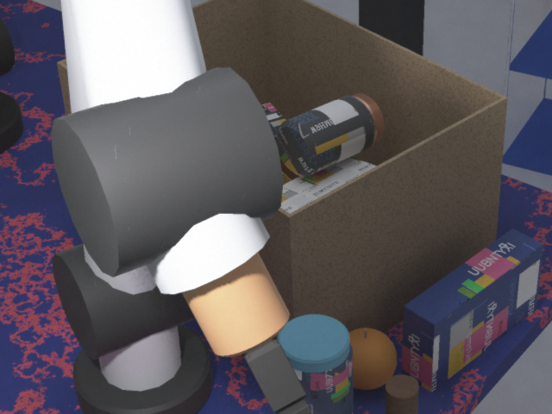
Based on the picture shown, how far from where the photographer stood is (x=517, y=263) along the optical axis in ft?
4.065

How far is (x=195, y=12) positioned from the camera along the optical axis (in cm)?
145.6

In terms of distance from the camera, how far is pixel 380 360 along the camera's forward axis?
1.198 m

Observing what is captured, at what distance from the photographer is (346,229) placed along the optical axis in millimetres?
1172

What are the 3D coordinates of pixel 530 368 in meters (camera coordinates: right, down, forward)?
(0.488, 0.311, 2.324)

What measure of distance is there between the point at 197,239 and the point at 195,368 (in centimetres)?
48.1

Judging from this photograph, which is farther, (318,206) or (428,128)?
(428,128)

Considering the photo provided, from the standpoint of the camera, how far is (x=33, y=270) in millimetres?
1412

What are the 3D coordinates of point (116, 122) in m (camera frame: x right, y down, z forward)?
(-0.097, -0.052, 0.741)

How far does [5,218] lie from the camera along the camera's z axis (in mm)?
1496

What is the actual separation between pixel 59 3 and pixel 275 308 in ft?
9.901

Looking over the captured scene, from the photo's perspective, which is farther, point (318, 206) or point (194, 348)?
point (194, 348)

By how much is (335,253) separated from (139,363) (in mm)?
219

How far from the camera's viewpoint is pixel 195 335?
4.123ft

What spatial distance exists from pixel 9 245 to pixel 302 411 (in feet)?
2.461

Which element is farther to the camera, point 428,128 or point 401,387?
point 428,128

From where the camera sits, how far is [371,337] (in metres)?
1.209

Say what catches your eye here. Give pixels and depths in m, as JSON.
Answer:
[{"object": "jar", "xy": [321, 361], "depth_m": 1.051}]
